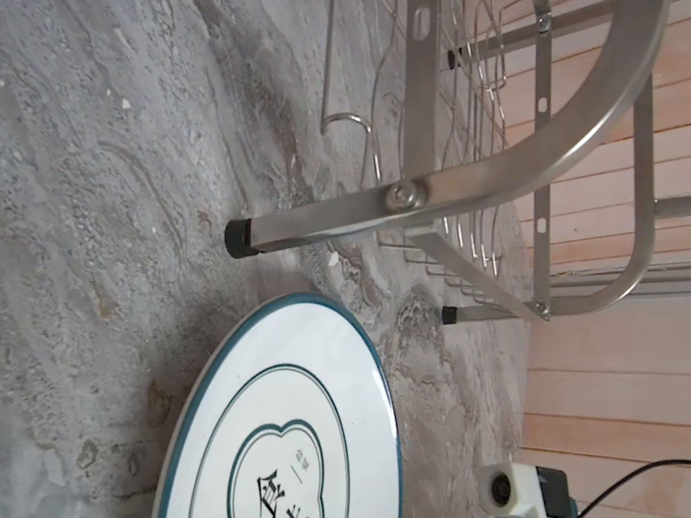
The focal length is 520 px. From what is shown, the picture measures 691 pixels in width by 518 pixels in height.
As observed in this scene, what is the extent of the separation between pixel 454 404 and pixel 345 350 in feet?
0.903

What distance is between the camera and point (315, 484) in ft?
0.839

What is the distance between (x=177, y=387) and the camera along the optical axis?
0.622ft

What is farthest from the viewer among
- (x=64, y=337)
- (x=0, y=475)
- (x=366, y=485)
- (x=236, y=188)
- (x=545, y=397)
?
(x=545, y=397)

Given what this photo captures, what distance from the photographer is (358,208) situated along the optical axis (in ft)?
0.639

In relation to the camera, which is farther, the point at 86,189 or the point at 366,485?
the point at 366,485

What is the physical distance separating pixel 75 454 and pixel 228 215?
114mm

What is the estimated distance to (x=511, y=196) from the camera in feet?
0.588

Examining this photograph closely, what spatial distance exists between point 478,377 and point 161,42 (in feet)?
1.572

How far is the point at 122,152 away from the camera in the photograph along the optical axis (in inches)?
6.95

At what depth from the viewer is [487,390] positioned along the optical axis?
0.616 metres

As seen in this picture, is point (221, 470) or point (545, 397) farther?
point (545, 397)

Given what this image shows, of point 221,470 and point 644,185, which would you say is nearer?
point 221,470

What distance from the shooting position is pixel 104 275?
0.164m

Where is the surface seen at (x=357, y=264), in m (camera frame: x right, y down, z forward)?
(0.005, 0.005, 0.339)

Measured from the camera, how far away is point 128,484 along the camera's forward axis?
0.536ft

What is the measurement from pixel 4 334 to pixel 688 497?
0.858m

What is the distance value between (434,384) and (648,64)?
0.328 meters

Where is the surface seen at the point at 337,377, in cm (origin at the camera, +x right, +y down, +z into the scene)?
(-0.6, 5.8, 26.6)

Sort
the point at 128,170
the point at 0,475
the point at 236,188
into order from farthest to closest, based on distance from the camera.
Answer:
the point at 236,188, the point at 128,170, the point at 0,475

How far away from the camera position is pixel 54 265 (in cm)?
14.8

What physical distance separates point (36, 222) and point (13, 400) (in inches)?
1.96

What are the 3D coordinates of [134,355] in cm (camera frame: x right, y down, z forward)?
(-7.5, 3.2, 17.2)
